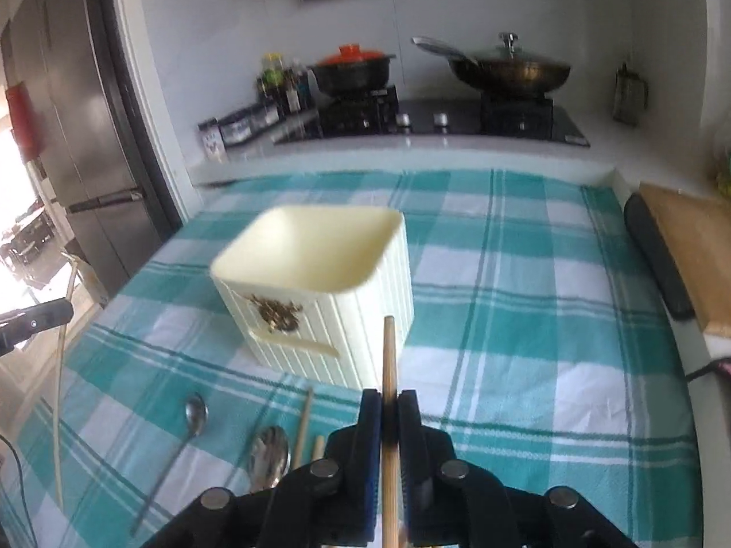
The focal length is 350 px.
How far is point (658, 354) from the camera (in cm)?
29.9
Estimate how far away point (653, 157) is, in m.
0.563
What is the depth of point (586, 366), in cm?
30.9
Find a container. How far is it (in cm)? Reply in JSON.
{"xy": [330, 295], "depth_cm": 24.7}
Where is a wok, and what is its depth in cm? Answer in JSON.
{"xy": [508, 72], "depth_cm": 61.5}
